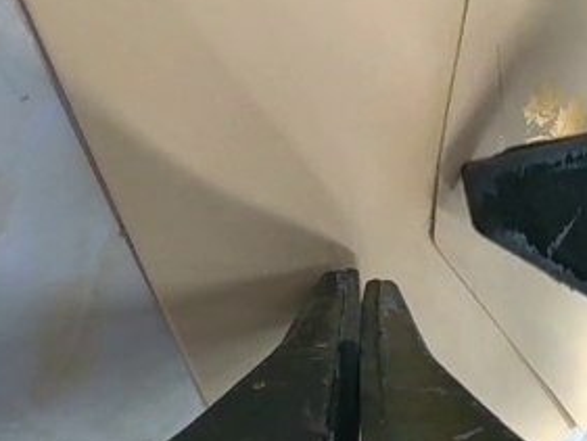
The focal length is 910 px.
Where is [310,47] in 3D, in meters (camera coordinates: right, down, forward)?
(0.002, -0.024, 0.125)

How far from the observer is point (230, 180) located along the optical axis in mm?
125

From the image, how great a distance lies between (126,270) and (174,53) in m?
0.029

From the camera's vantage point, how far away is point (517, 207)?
15.0 centimetres

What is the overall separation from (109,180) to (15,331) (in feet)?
0.070

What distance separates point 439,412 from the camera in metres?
0.088

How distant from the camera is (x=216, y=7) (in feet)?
0.368

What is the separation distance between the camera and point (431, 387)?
9.6 cm

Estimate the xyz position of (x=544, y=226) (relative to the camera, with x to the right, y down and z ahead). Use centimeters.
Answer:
(4.2, 0.1, 14.9)

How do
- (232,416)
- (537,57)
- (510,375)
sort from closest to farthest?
1. (232,416)
2. (537,57)
3. (510,375)

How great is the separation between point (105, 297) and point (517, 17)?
0.286 ft

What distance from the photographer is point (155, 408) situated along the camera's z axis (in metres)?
0.134

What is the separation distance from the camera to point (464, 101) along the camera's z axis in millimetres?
156

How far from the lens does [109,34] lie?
10.3 cm

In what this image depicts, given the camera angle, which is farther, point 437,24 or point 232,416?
point 437,24

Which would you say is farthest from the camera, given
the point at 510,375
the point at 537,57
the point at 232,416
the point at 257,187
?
the point at 510,375

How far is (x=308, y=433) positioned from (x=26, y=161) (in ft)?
0.148

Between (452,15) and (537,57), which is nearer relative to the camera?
(452,15)

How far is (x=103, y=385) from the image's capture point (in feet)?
0.410

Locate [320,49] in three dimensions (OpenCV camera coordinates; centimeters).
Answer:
(0.4, -2.4, 12.7)

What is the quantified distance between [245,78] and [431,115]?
0.141ft
